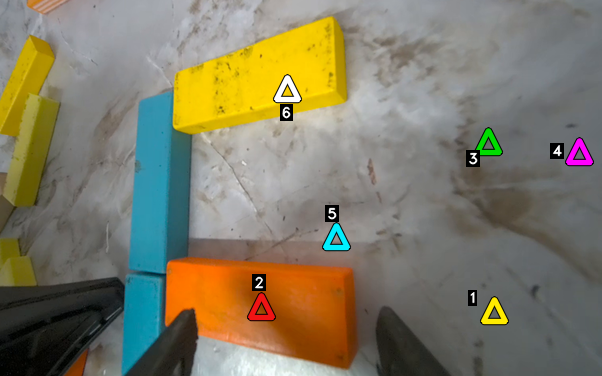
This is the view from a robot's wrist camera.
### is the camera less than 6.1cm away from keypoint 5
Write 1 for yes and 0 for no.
0

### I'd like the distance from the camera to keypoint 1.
about 8.9cm

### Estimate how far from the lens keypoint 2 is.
about 10.7cm

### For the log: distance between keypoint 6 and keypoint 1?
about 10.0cm

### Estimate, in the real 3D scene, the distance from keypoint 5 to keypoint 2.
about 3.9cm

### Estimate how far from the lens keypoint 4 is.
about 8.2cm

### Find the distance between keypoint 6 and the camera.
about 10.7cm

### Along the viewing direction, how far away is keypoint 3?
about 9.1cm

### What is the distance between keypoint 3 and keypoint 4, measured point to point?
about 2.2cm

